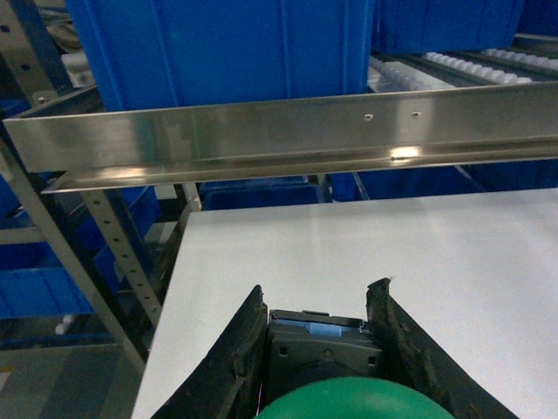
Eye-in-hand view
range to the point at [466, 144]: 47.0 cm
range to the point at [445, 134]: 45.6 cm
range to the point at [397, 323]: 7.8 cm
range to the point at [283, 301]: 41.4 cm
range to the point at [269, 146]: 46.2 cm
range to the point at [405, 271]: 43.5 cm
